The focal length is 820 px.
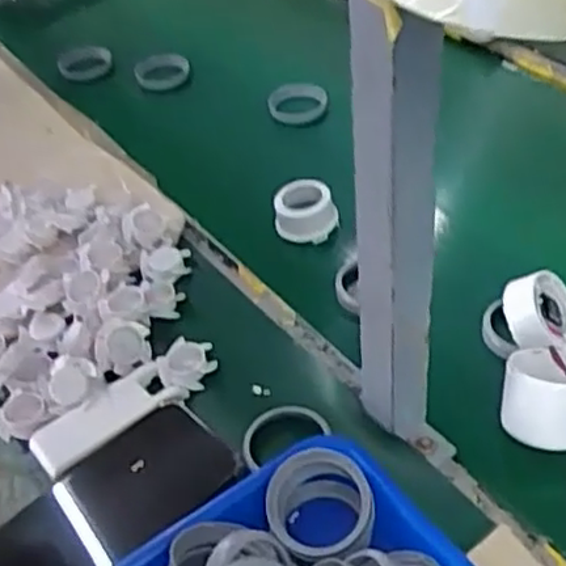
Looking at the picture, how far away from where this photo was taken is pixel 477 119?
0.990 metres

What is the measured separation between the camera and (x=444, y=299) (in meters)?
1.095

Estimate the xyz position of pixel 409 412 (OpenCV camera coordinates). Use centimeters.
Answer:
(8.1, 8.3, 52.0)

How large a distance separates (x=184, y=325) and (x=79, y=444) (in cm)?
11.8

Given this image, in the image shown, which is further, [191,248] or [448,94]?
[448,94]

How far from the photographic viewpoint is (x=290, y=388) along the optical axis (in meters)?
0.574

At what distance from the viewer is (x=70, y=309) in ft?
2.110

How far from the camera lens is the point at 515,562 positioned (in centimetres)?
46.2

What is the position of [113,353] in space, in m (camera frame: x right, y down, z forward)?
(-0.122, 0.051, 0.595)

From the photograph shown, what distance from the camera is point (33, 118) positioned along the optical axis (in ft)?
2.991

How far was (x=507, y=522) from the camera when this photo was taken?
0.477m

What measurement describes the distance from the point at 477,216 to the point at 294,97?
30.5 cm

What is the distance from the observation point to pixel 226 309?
0.642 metres

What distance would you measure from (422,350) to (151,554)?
0.200 m

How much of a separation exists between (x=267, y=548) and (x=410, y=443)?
0.135 metres

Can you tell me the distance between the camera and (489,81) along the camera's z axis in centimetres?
95.1

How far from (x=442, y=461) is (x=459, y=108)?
1.944 ft

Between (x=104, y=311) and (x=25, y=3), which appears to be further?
(x=25, y=3)

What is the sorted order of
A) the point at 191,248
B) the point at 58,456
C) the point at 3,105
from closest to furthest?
the point at 58,456
the point at 191,248
the point at 3,105

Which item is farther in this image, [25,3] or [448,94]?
[25,3]

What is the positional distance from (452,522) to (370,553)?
0.073 m

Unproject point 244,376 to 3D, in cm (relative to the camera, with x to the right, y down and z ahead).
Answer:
(-2.8, 6.7, 58.7)

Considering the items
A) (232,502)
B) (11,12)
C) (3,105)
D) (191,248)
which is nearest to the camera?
(232,502)
